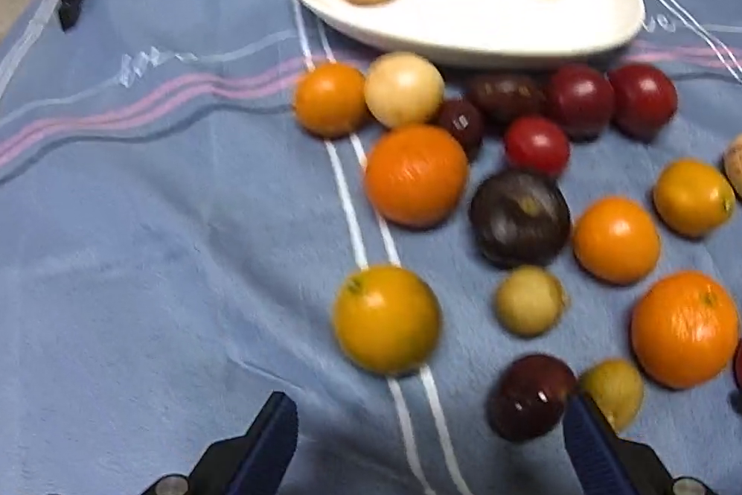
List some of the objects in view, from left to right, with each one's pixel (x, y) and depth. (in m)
- orange fruit: [329, 102]; 0.204 m
- orange fruit: [385, 318]; 0.146 m
- pale yellow fruit: [400, 88]; 0.195 m
- orange fruit: [415, 176]; 0.178 m
- dark brown date: [504, 98]; 0.203 m
- pale yellow fruit: [531, 300]; 0.162 m
- orange fruit: [615, 239]; 0.171 m
- pale yellow fruit: [615, 385]; 0.149 m
- orange fruit: [684, 331]; 0.147 m
- orange fruit: [692, 197]; 0.182 m

